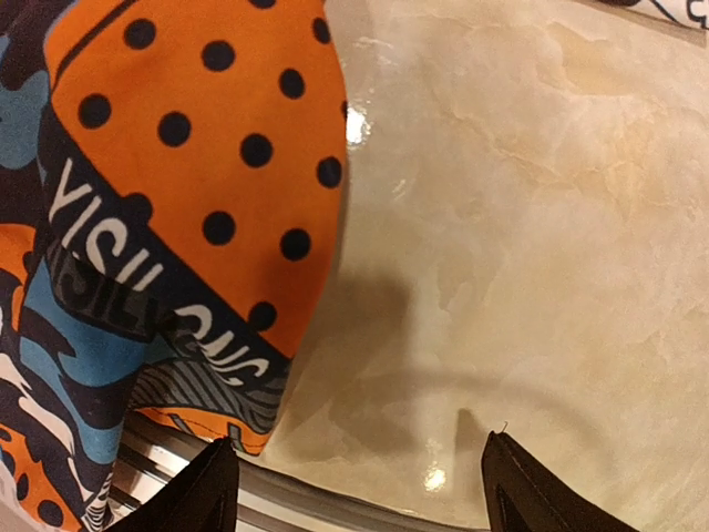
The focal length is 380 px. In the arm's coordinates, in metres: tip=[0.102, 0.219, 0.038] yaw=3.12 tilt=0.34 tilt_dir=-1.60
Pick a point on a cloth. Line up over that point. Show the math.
Cloth: at (173, 132)
Going straight down, the gripper lands at: (360, 410)
Offset right in the image ≈ -0.032 m
Offset up in the image ≈ 0.080 m
Image right, in the arm's axes = (cos(yaw), sin(yaw)) = (cos(3.12), sin(3.12)) = (-1.000, 0.022)
Image up, in the arm's axes = (-sin(yaw), cos(yaw)) = (-0.022, -1.000)
Move = offset right * image right + offset up * image up = -0.032 * (-1.000, 0.022) + 0.080 * (-0.022, -1.000) = (0.030, -0.081) m
New position = tip + move = (0.102, 0.219) + (0.030, -0.081) = (0.132, 0.138) m
Length of the move = sqrt(0.030^2 + (-0.081)^2) = 0.086 m
Lined up to begin with (within 0.02 m)? 0.086 >= 0.02, so no
